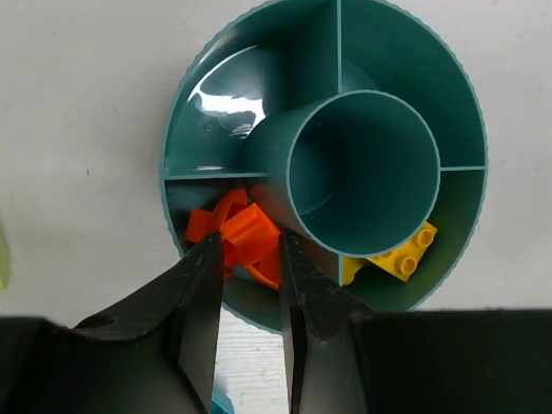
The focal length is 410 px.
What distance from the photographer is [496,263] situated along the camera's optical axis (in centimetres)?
31.8

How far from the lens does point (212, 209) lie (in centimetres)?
20.4

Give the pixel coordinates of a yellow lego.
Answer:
(401, 252)

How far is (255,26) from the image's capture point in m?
0.182

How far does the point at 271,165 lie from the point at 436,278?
9.6cm

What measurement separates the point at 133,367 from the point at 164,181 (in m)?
0.115

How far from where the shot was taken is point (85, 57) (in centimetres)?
23.0

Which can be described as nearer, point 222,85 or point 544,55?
point 222,85

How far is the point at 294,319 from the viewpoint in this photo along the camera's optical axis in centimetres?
7.4

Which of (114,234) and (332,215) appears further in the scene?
(114,234)

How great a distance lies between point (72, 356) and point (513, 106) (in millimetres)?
340

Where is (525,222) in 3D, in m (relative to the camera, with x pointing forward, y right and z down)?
(0.320, 0.192, 0.012)

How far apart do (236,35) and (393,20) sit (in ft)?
0.227

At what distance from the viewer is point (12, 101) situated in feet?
0.734

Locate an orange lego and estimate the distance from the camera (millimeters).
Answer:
(247, 232), 155 millimeters

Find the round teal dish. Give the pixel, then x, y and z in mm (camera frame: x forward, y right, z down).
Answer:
[420, 56], at (193, 68, -71)

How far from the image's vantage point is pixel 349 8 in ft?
0.575

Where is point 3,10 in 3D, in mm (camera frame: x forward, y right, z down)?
(217, -149, -108)

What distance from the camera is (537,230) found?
324 mm

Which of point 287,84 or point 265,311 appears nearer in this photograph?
point 265,311
